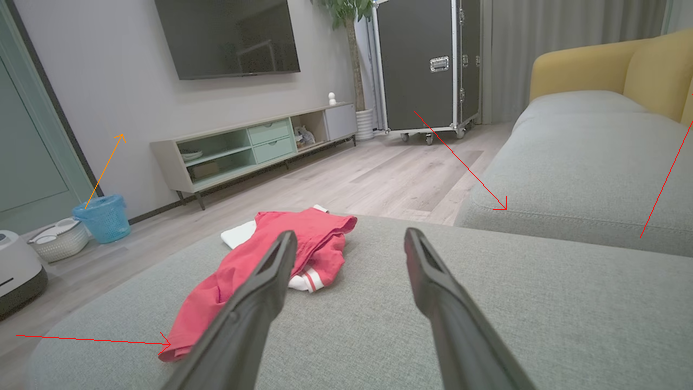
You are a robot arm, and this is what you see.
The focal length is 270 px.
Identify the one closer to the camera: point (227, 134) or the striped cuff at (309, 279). the striped cuff at (309, 279)
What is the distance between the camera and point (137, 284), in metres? approx. 0.42 meters
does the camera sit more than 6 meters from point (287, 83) no
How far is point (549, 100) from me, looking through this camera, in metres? approx. 1.68 meters
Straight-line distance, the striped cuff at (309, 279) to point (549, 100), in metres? approx. 2.10 meters
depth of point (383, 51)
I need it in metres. approx. 2.42 meters
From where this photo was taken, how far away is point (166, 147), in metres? approx. 1.72 meters
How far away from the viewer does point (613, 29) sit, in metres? approx. 2.24 meters
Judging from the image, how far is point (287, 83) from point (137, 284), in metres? approx. 2.67 meters
